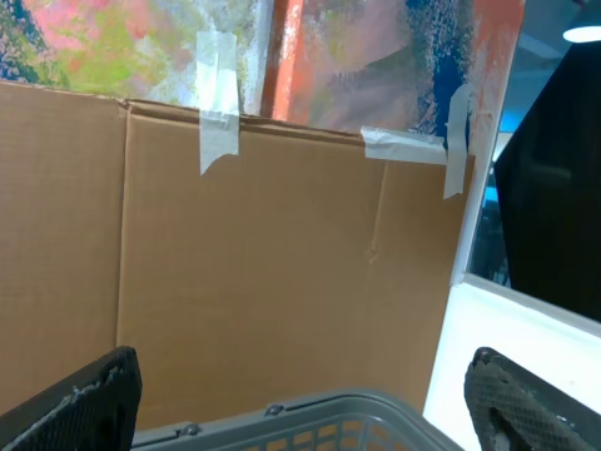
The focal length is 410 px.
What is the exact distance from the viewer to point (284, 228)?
1.812 feet

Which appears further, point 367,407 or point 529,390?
point 367,407

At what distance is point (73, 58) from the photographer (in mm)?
391

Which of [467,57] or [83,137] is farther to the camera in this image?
[467,57]

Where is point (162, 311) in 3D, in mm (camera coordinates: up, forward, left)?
(-104, 490, 167)

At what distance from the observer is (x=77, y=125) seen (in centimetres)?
40.0

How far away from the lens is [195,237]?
19.28 inches

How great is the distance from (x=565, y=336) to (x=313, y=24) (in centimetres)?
60.2

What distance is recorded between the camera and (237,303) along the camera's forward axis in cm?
54.2

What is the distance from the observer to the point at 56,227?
0.410m

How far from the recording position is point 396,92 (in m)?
0.605

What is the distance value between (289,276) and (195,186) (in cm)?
18.8

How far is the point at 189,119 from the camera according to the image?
1.495 feet

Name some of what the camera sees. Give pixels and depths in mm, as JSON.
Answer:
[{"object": "basket", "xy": [311, 414], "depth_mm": 480}]

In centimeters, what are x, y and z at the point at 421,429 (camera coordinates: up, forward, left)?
(-23.4, 46.5, -13.9)

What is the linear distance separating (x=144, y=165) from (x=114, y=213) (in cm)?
6.0

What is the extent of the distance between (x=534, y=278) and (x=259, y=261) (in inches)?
18.95
